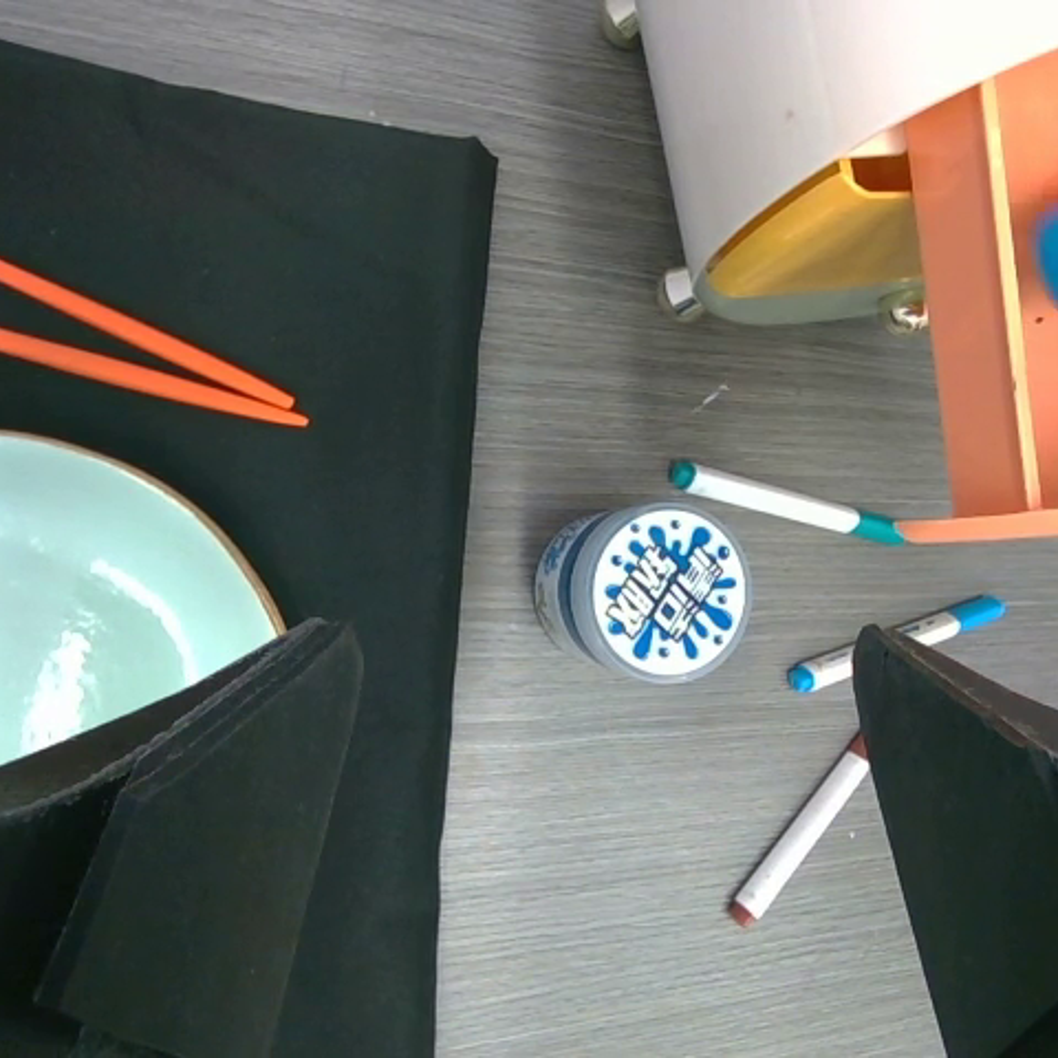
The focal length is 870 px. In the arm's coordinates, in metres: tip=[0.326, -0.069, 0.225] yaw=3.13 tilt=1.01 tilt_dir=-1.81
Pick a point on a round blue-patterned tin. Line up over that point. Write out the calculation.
Round blue-patterned tin: pixel (638, 585)
Where the gripper would land: (436, 626)
Gap right in the picture ≈ 0.061 m
Gap up in the picture ≈ 0.015 m
Picture right, in the arm's axes = (cos(yaw), sin(yaw)) = (cos(3.13), sin(3.13)) = (-1.000, 0.012)
Picture up, in the arm's axes = (-sin(yaw), cos(yaw)) = (-0.012, -1.000)
Move = gap right × picture right + gap up × picture up = 0.061 × (-1.000, 0.012) + 0.015 × (-0.012, -1.000) = (-0.061, -0.014) m
New position = tip + move = (0.326, -0.069) + (-0.061, -0.014) = (0.265, -0.083) m
Length of the move = √((-0.061)² + (-0.014)²) = 0.063 m
Lined up before the move (within 0.02 m)? 0.063 ≥ 0.02, so no
